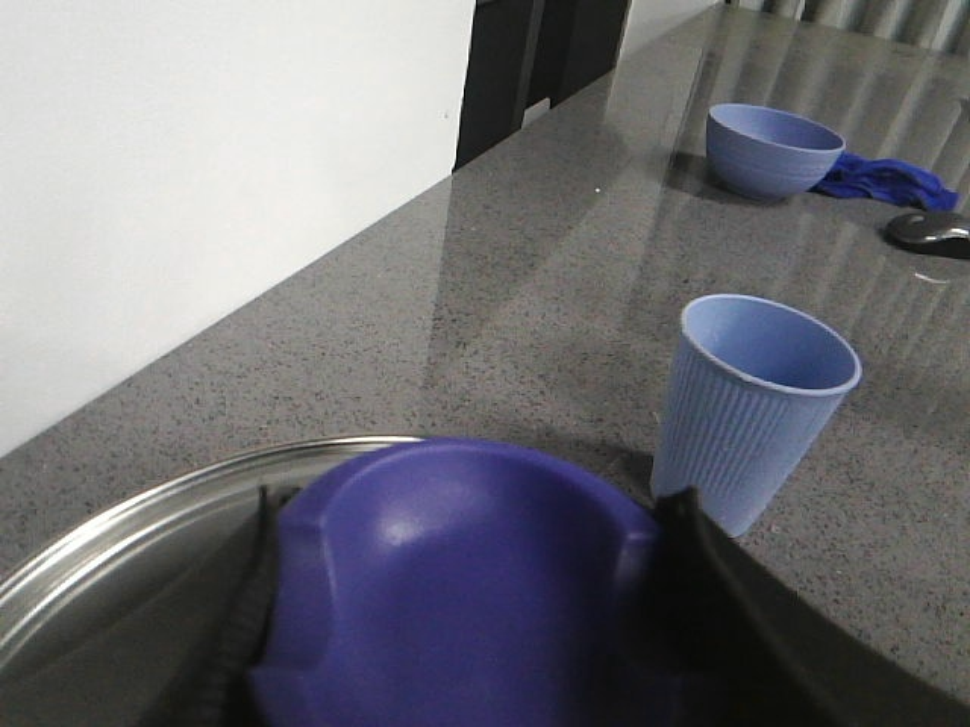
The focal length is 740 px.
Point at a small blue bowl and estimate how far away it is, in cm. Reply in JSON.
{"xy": [769, 155], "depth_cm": 77.7}
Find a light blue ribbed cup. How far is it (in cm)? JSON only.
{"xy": [722, 446], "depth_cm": 34.9}
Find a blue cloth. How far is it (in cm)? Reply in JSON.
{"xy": [898, 182], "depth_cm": 89.1}
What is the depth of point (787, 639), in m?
0.085
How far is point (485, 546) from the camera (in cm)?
11.8
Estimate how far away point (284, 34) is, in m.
0.437
